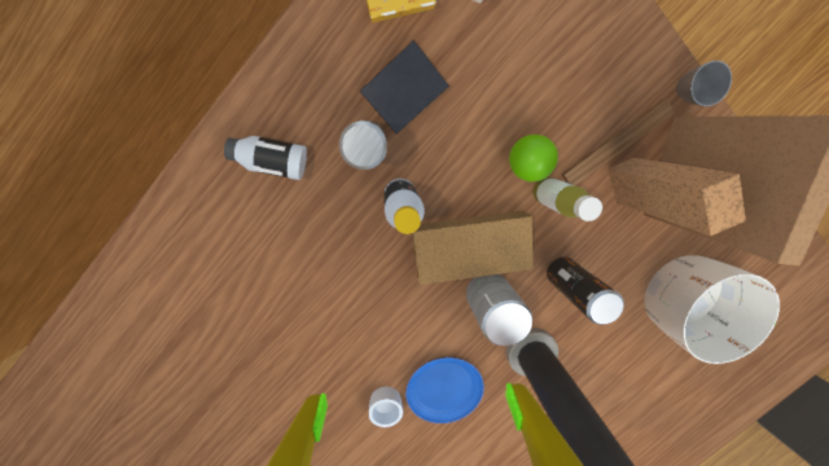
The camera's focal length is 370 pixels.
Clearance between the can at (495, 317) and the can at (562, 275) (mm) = 67
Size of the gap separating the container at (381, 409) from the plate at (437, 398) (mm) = 10
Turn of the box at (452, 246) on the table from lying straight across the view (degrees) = 6
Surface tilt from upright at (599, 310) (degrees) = 89
